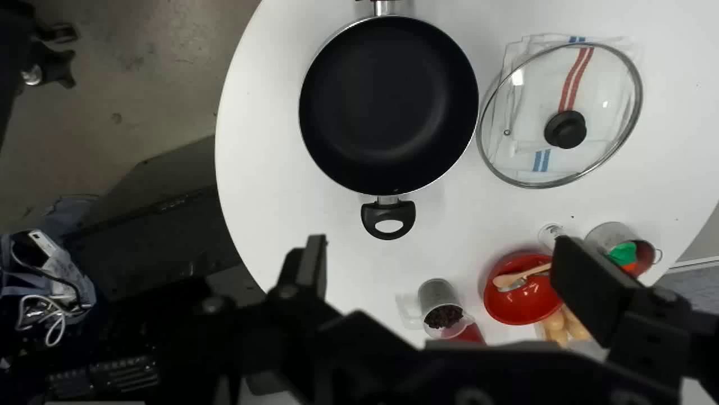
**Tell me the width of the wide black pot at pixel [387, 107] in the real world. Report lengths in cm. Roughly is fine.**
25 cm

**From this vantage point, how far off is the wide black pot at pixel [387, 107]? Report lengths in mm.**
660 mm

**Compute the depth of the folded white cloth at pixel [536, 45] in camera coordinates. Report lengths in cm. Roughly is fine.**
63 cm

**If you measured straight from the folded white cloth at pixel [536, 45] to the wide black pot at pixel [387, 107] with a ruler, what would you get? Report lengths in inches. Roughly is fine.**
10 in

